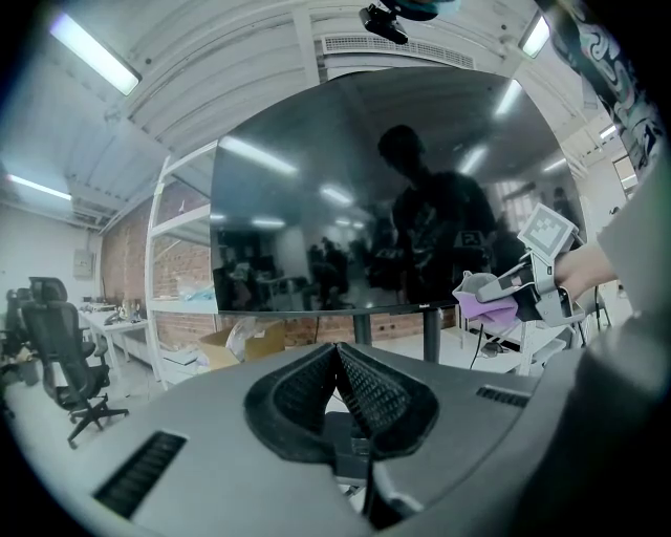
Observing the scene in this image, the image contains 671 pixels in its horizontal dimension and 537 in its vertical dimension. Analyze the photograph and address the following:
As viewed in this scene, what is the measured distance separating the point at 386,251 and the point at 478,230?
0.218 m

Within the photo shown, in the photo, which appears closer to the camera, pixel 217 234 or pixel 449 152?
pixel 449 152

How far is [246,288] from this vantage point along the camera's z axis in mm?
436

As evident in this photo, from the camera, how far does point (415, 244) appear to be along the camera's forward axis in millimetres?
315

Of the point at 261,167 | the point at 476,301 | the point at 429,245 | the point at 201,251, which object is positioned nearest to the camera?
the point at 476,301

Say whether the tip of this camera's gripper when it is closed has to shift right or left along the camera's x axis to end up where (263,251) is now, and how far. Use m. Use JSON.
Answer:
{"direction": "left", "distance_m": 0.208}

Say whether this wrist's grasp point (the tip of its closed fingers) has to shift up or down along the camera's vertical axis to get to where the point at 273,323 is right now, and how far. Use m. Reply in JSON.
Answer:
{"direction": "down", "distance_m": 0.248}

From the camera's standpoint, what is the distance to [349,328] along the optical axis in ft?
3.817

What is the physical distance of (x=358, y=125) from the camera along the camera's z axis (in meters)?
0.330

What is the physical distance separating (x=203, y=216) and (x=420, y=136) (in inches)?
34.22

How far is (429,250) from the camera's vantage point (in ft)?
1.007

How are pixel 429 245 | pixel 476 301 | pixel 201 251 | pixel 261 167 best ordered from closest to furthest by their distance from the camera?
pixel 476 301, pixel 429 245, pixel 261 167, pixel 201 251

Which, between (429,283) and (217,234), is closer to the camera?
(429,283)

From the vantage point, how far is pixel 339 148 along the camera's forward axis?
348 mm

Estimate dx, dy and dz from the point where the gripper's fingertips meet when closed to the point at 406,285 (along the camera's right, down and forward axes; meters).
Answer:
(0.144, -0.014, 0.212)

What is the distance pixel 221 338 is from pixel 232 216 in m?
0.681

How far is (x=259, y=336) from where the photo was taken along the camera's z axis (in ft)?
2.150

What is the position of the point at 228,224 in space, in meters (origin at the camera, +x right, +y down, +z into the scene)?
(-0.352, -0.140, 0.452)

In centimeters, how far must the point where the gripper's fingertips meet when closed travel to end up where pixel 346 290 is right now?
24.8

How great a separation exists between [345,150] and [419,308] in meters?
0.416

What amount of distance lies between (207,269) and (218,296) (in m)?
1.158

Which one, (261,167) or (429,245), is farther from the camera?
(261,167)

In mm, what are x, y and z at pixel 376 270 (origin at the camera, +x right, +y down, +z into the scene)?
(91, 5, 339)

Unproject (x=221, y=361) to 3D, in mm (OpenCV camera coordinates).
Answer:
(-492, 407, 538)

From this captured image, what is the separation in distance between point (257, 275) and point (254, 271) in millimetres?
17

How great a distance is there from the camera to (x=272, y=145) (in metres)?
0.400

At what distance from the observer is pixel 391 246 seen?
0.329 metres
